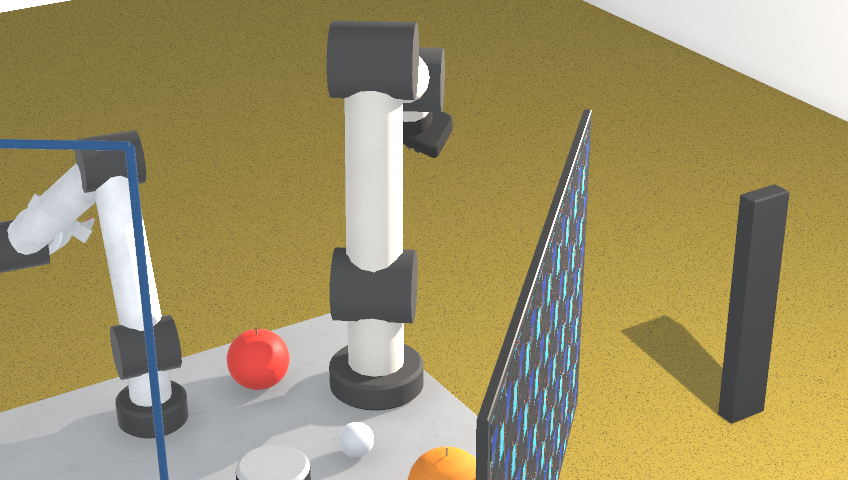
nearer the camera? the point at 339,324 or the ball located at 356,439 the ball located at 356,439
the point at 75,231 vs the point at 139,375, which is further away the point at 75,231
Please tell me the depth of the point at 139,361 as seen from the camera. 167 centimetres
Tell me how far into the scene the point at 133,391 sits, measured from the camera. 170 centimetres
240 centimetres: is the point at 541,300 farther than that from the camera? no
